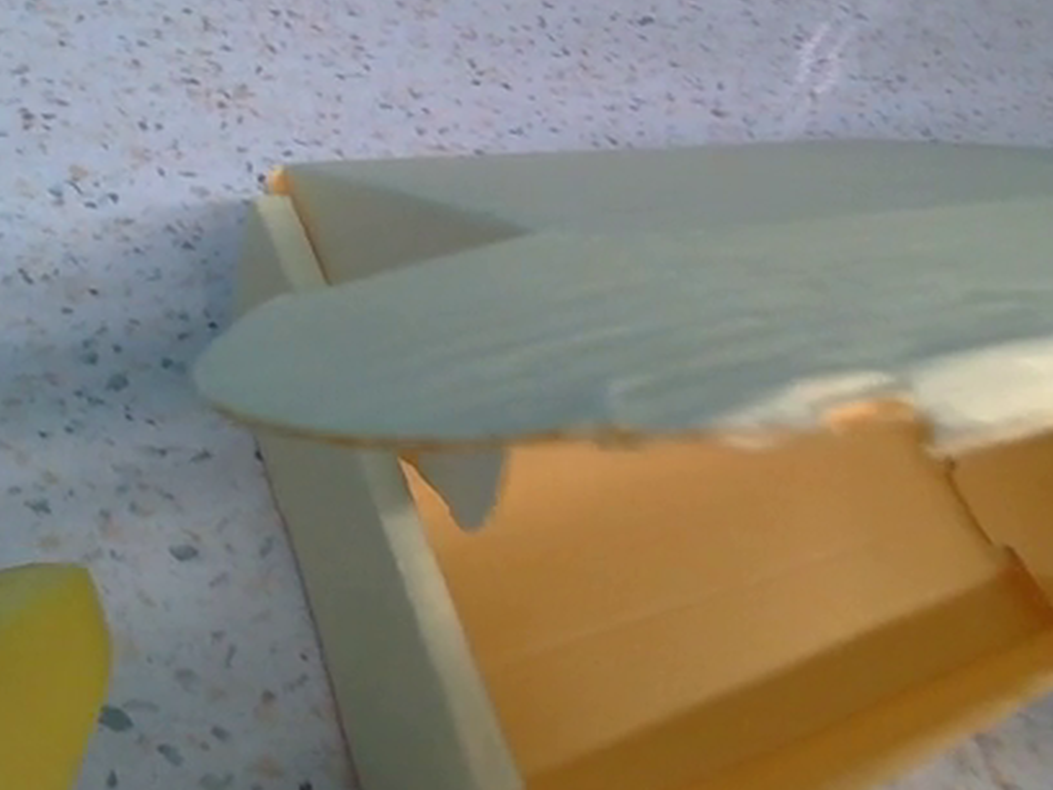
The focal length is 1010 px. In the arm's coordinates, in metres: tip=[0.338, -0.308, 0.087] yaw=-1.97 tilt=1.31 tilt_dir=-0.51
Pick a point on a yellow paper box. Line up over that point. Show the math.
Yellow paper box: at (765, 607)
Spot straight below the gripper: (500, 748)
Error right in the image ≈ 0.060 m
Error up in the image ≈ 0.047 m
Image right, in the arm's axes = (cos(yaw), sin(yaw)) = (cos(-1.97), sin(-1.97)) = (-0.389, -0.921)
Image up, in the arm's axes = (-sin(yaw), cos(yaw)) = (0.921, -0.389)
Move = error right · image right + error up · image up = 0.060 · (-0.389, -0.921) + 0.047 · (0.921, -0.389) = (0.020, -0.074) m
Target = tip + move = (0.338, -0.308) + (0.020, -0.074) = (0.358, -0.382) m
Length of the move = √(0.020² + (-0.074)²) = 0.077 m
Lined up to begin with (within 0.02 m)? 0.077 ≥ 0.02, so no
